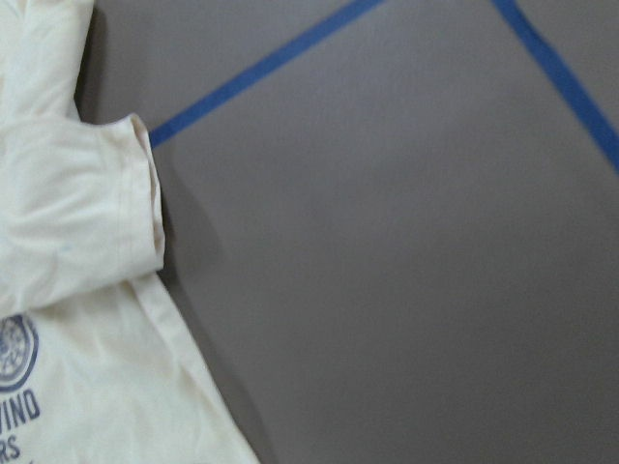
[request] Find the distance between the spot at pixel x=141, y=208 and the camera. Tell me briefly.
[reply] 9.1 inches, roughly.
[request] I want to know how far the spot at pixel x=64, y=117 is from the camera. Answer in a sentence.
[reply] It's 9.7 inches away.
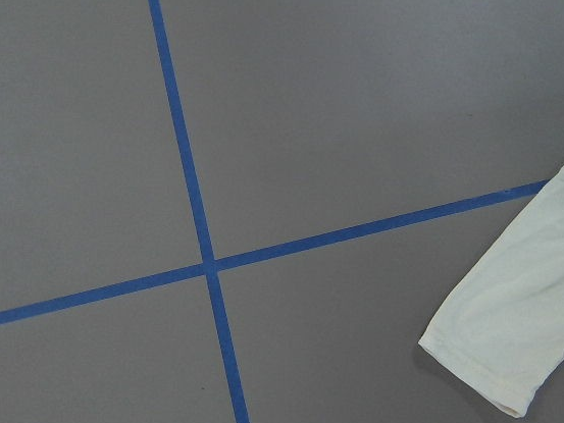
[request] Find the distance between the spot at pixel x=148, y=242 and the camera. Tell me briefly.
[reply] 15.6 inches, roughly.
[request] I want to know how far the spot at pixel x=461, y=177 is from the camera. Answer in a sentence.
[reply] It's 16.3 inches away.
